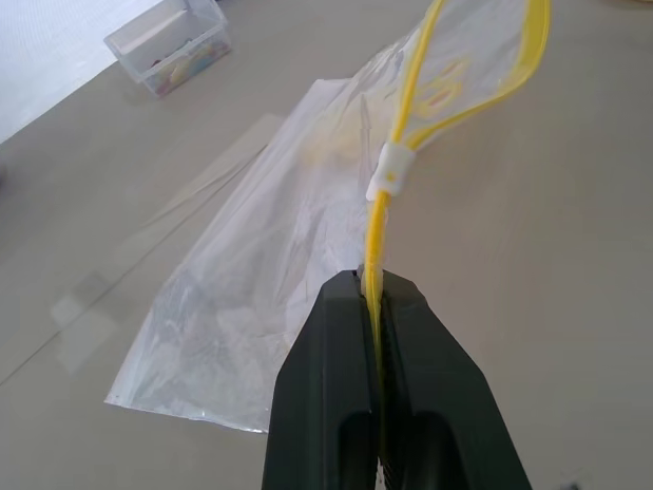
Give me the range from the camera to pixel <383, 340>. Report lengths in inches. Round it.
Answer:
around 3 in
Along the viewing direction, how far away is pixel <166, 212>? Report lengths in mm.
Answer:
around 250 mm
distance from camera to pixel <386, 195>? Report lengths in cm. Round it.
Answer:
around 9 cm
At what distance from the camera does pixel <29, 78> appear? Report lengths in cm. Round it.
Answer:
around 67 cm
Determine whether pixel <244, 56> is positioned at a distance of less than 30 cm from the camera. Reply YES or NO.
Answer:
NO
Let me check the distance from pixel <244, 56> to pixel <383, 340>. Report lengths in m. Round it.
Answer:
around 0.37 m
